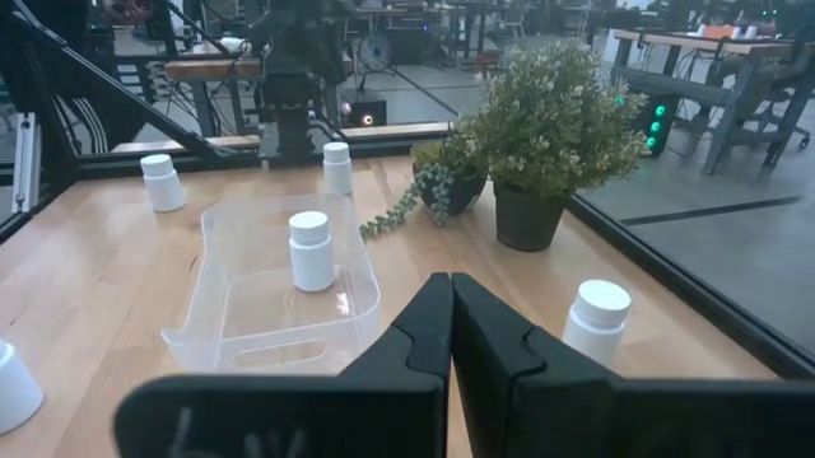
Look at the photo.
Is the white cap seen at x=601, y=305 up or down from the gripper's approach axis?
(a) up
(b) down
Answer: (b) down
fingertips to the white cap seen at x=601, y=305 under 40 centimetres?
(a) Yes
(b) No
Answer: (a) Yes
